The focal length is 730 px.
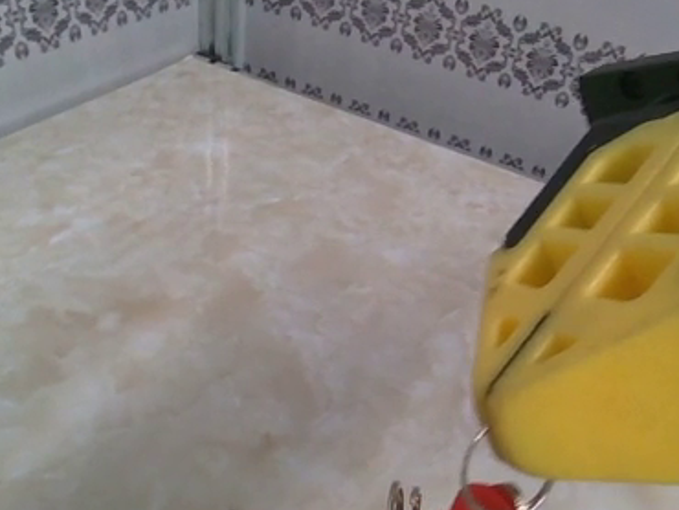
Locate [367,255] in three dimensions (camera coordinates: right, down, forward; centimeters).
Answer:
(2.1, 0.1, 52.1)

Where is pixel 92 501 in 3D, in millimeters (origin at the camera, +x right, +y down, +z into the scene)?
(-115, 115, 334)

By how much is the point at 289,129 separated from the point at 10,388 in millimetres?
360

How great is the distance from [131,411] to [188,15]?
0.544 metres

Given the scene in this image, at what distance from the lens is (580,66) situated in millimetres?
671

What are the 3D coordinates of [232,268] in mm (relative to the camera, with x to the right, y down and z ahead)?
(-71, 10, 491)

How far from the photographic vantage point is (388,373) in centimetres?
42.4

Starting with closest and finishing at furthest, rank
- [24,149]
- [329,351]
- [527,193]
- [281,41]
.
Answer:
[329,351]
[24,149]
[527,193]
[281,41]

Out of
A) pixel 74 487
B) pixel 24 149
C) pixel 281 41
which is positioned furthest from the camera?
pixel 281 41

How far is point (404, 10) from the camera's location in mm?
732

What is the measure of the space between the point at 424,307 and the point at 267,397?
0.439 ft

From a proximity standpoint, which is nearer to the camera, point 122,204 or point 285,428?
point 285,428

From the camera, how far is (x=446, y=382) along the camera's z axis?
1.387ft

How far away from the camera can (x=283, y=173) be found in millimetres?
603

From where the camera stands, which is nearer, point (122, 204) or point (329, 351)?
point (329, 351)

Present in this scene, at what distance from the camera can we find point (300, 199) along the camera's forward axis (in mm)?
573

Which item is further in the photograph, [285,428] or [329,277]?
[329,277]

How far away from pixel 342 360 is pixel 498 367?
0.324 meters

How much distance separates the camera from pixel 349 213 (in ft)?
1.849

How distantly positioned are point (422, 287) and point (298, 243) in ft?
0.313

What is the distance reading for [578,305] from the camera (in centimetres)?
10.5

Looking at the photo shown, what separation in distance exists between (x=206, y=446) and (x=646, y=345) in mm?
306

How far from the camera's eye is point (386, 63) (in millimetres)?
768
